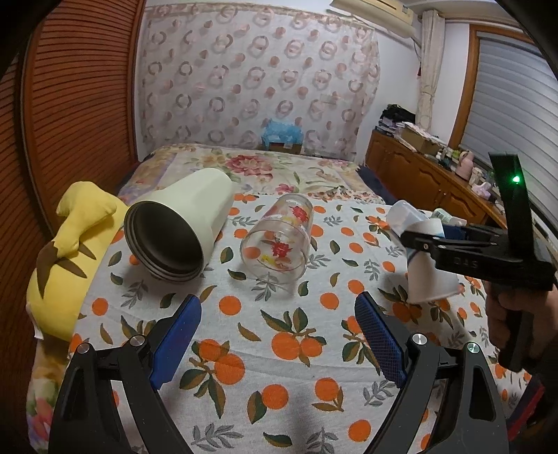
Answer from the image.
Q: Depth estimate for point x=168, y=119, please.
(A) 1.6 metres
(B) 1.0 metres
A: A
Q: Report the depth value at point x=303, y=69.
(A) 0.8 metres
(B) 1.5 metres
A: B
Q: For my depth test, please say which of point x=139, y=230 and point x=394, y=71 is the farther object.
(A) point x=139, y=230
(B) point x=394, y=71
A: B
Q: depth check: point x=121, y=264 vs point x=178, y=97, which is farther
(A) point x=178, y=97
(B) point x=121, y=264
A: A
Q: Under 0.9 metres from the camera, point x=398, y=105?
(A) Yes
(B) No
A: B
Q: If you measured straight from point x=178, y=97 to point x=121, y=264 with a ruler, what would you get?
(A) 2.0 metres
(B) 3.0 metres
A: A
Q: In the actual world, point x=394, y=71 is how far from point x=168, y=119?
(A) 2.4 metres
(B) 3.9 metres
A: A
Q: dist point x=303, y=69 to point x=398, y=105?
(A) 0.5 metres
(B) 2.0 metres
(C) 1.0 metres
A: C
